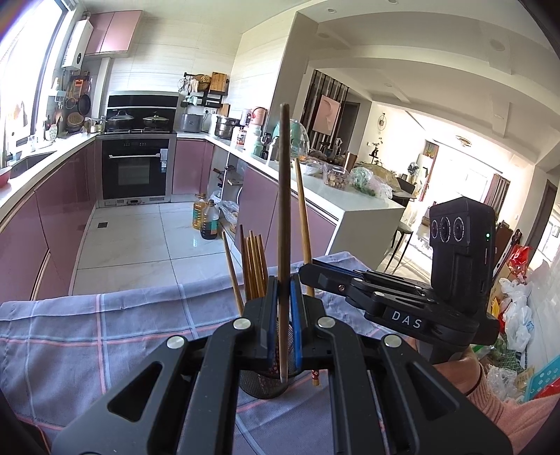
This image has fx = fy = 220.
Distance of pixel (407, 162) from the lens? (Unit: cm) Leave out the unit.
511.4
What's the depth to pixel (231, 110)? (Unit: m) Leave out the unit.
2.271
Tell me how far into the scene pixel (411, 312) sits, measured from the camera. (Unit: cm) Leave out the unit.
10.6
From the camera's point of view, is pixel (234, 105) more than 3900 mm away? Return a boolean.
False
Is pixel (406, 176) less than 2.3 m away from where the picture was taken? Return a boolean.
False
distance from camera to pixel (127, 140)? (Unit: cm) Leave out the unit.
160.6
